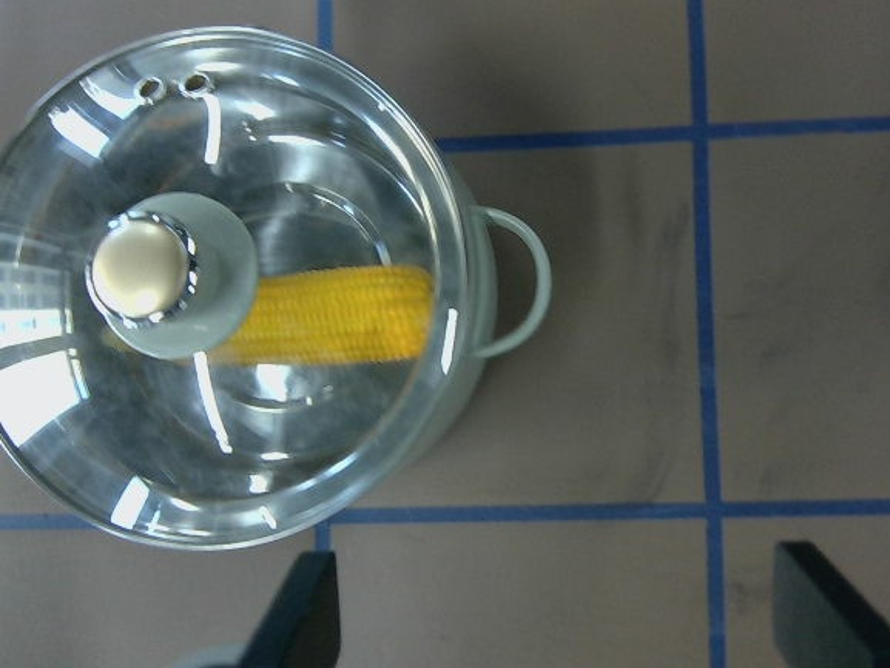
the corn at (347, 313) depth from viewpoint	363 mm
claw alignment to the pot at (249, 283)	112 mm left / 53 mm up
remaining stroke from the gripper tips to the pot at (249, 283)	132 mm
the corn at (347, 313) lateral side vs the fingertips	left
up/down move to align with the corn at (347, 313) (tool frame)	31 mm up
